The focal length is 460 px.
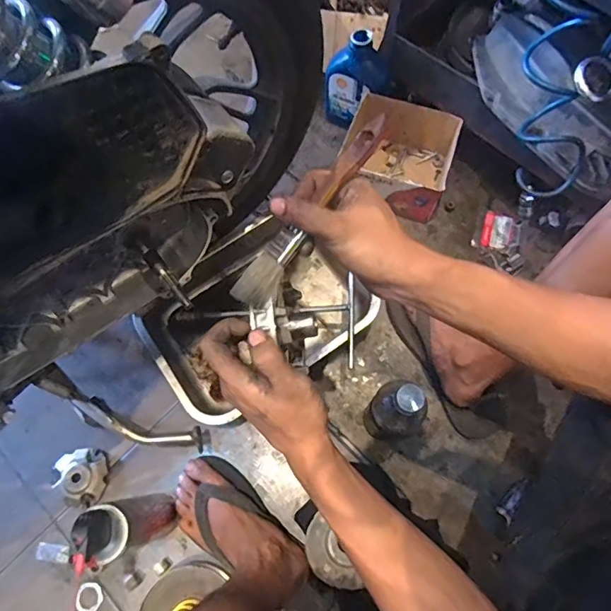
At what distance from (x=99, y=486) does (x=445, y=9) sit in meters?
1.067

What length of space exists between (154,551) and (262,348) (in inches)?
21.53

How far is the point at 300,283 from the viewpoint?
84.7cm

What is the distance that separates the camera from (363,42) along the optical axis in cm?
80.9

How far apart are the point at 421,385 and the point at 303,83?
0.506 meters

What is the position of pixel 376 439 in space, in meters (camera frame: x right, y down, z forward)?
(0.116, 0.218, 0.746)

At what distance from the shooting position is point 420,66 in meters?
0.823

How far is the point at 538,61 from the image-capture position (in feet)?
2.194

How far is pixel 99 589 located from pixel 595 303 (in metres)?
0.788

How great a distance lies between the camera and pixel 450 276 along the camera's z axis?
14.24 inches

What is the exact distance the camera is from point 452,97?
829 millimetres

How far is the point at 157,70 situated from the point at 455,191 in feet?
2.317

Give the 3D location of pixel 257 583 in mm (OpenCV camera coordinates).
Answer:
(-56, 328, 540)

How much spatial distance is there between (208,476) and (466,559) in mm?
415

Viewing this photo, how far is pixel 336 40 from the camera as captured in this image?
0.935 metres

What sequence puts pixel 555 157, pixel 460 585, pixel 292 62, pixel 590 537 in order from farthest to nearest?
pixel 555 157, pixel 292 62, pixel 590 537, pixel 460 585

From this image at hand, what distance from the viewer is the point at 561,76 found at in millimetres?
663

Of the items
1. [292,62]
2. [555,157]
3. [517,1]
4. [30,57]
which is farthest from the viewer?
[517,1]

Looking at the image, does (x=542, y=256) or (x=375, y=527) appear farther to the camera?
(x=542, y=256)

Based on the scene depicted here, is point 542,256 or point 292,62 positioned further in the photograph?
point 542,256

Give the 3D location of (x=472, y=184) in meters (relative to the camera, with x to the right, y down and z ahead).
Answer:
(0.336, -0.242, 0.920)

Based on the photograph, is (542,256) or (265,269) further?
(542,256)

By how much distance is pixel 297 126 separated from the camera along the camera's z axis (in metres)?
0.734
